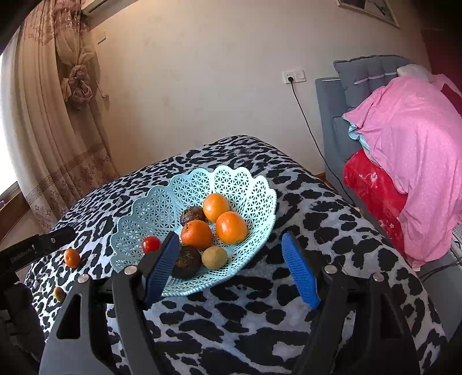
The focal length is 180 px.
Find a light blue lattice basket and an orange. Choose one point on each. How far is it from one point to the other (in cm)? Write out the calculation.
Light blue lattice basket: at (156, 213), depth ≈ 27.0 cm
Orange: at (231, 227), depth ≈ 20.0 cm
Offset in the image plane ≈ 12.1 cm
Depth offset = 27.0 − 20.0 = 7.0 cm
Distance = √(offset in the image plane² + depth offset²) = √(12.1² + 7.0²) = 14.0 cm
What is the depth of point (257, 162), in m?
0.372
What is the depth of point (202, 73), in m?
1.011
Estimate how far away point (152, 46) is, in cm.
86.5
